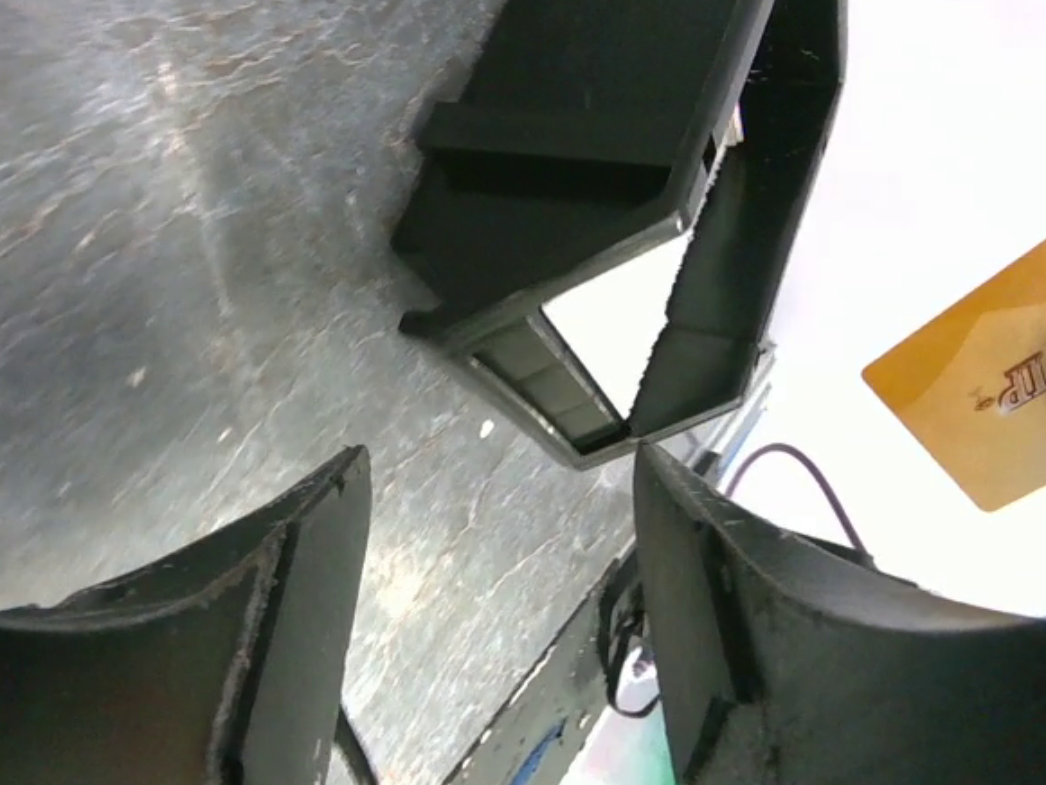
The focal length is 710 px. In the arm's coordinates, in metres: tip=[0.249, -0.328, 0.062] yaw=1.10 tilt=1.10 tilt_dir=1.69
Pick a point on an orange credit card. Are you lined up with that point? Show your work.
Orange credit card: at (969, 382)
Spot straight below the gripper: (308, 412)
Offset right in the picture ≈ 0.113 m
Offset up in the picture ≈ -0.001 m
Picture right, in the arm's axes = (cos(yaw), sin(yaw)) = (cos(1.10), sin(1.10)) = (0.454, 0.891)
Picture up, in the arm's axes = (-sin(yaw), cos(yaw)) = (-0.891, 0.454)
Move = offset right · picture right + offset up · picture up = 0.113 · (0.454, 0.891) + (-0.001) · (-0.891, 0.454) = (0.052, 0.100) m
Goal = tip + move = (0.249, -0.328) + (0.052, 0.100) = (0.301, -0.228) m
Distance to move = √(0.052² + 0.100²) = 0.113 m
Lined up (within 0.02 m)? 0.113 ≥ 0.02, so no
